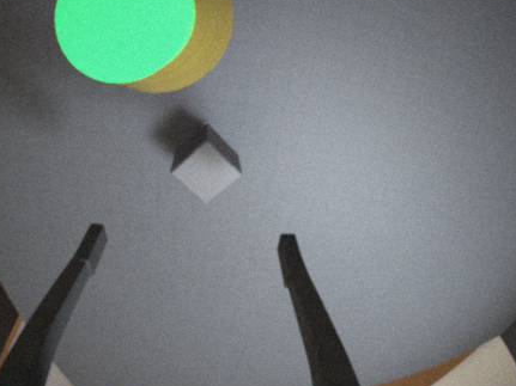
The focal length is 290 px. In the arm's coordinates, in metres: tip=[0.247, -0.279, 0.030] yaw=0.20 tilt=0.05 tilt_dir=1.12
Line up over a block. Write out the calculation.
Block: pixel (206, 164)
Where the gripper would land: (195, 185)
Error right in the image ≈ 0.007 m
Error up in the image ≈ 0.016 m
Image right, in the arm's axes = (cos(yaw), sin(yaw)) = (cos(0.20), sin(0.20)) = (0.980, 0.199)
Image up, in the arm's axes = (-sin(yaw), cos(yaw)) = (-0.199, 0.980)
Move = error right * image right + error up * image up = 0.007 * (0.980, 0.199) + 0.016 * (-0.199, 0.980) = (0.004, 0.017) m
New position = tip + move = (0.247, -0.279) + (0.004, 0.017) = (0.251, -0.262) m
Length of the move = sqrt(0.004^2 + 0.017^2) = 0.017 m
Lined up before the move (within 0.02 m)? 0.017 < 0.02, so yes
